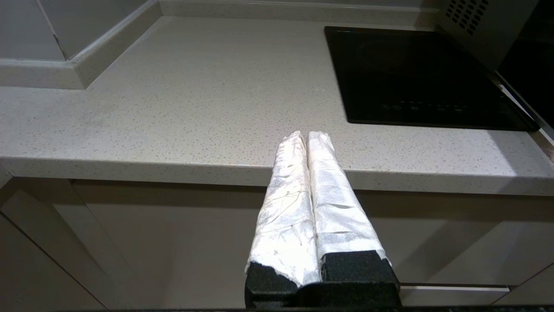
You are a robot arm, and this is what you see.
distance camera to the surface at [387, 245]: 55.9 cm
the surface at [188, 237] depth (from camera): 53.9 cm
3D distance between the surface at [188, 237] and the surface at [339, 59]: 49.4 cm
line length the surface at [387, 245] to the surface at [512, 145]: 27.2 cm
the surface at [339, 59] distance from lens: 62.8 cm
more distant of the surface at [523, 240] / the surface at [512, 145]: The surface at [523, 240]
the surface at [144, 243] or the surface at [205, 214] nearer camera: The surface at [205, 214]
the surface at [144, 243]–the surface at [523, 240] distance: 73.9 cm
